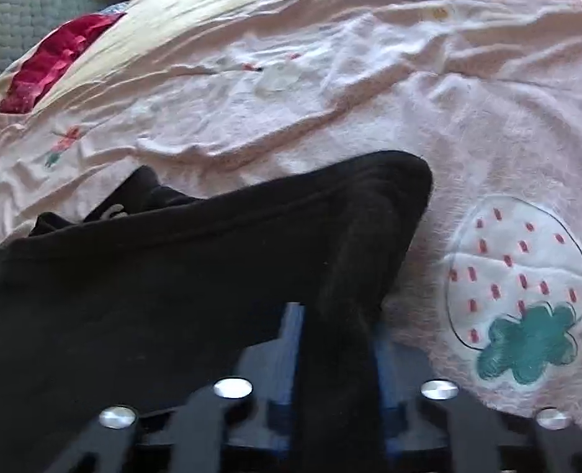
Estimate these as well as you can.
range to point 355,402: 104 mm
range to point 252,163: 221 mm
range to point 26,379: 177 mm
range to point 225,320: 148 mm
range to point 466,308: 120 mm
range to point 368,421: 101 mm
